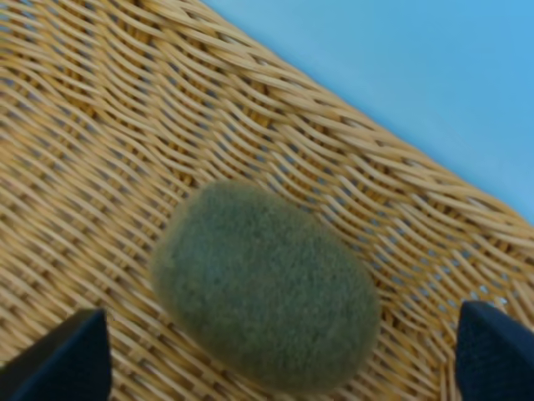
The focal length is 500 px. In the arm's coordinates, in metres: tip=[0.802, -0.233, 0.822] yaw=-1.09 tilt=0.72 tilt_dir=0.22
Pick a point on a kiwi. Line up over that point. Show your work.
Kiwi: pixel (267, 284)
Where the gripper would land: (260, 338)
Gap right in the image ≈ 0.003 m
Gap up in the image ≈ 0.016 m
Image right, in the arm's axes = (cos(yaw), sin(yaw)) = (cos(-1.09), sin(-1.09)) = (0.462, -0.887)
Image up, in the arm's axes = (-sin(yaw), cos(yaw)) = (0.887, 0.462)
Move = gap right × image right + gap up × image up = 0.003 × (0.462, -0.887) + 0.016 × (0.887, 0.462) = (0.016, 0.005) m
Target = tip + move = (0.802, -0.233) + (0.016, 0.005) = (0.818, -0.228) m
Length of the move = √(0.016² + 0.005²) = 0.017 m
Lined up before moving (within 0.02 m)? 0.017 < 0.02, so yes
